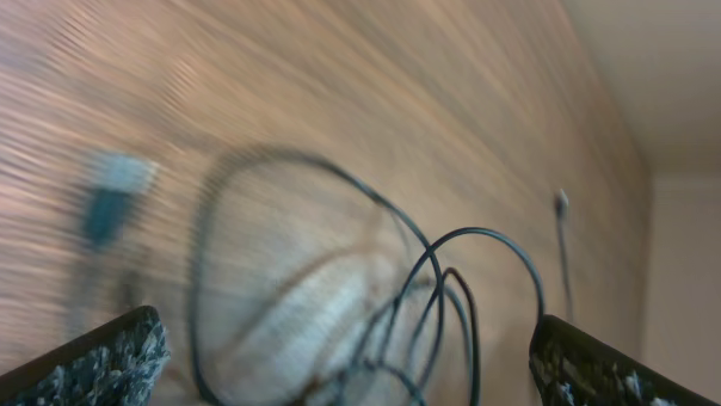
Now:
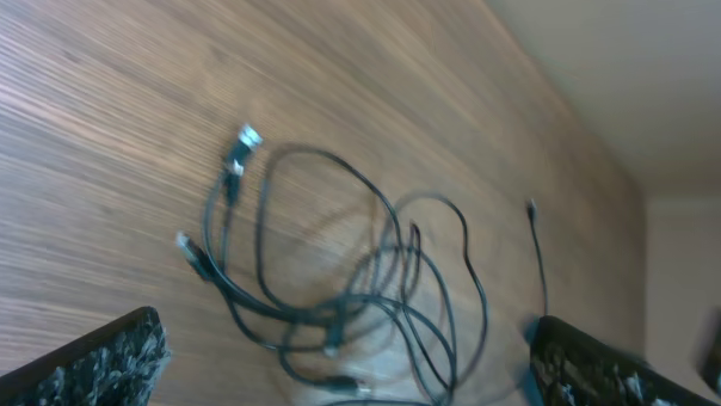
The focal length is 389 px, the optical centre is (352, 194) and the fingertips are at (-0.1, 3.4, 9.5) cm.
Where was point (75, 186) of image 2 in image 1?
out of view
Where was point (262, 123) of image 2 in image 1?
[198, 106]
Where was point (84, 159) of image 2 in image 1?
out of view
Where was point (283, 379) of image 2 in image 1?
out of view
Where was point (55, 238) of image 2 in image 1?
out of view
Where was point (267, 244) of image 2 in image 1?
[213, 316]
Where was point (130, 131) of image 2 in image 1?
out of view
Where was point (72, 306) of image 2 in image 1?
out of view
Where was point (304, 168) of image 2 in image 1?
[278, 181]
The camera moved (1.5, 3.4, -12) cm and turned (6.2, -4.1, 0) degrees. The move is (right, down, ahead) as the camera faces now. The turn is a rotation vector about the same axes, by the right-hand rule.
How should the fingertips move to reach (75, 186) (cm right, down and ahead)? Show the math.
Same point in image 1: out of view, so can't triangulate
Depth by eye ~ 21.1 cm
Right of the camera ~ -15.3 cm
Down from the camera ~ -0.4 cm
Offset = (right, down, depth) - fingertips = (-15.3, -0.4, 21.1) - (-0.1, 3.4, 9.5) = (-15.2, -3.8, 11.6) cm
Between the fingers? no
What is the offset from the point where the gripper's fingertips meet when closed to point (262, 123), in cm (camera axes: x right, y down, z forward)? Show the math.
Same point in image 1: (198, 106)
Lens distortion: small
With the camera's turn undone = (198, 106) rotated by (-6.2, 4.1, 0) degrees = (232, 151)
Disparity in x = 232 - 262 = -30 px
Pixels from centre = 232 - 352 = -120 px
Depth = (focal length * move right - pixels from centre * move ahead) / disparity = (389 * 1.5 - (-120) * (-12)) / (-30) = (583.5 - 1440) / (-30) = -856.5 / (-30) = 28.6 cm
Right of the camera = (x - centre x) * depth / focal length = (262 - 352) * 28.6 / 389 = -6.6 cm
Down from the camera = (y - centre y) * depth / focal length = (123 - 194) * 28.6 / 389 = -5.2 cm
Offset = (right, down, depth) - fingertips = (-6.6, -5.2, 28.6) - (-0.1, 3.4, 9.5) = (-6.5, -8.6, 19.1) cm
Between the fingers? no
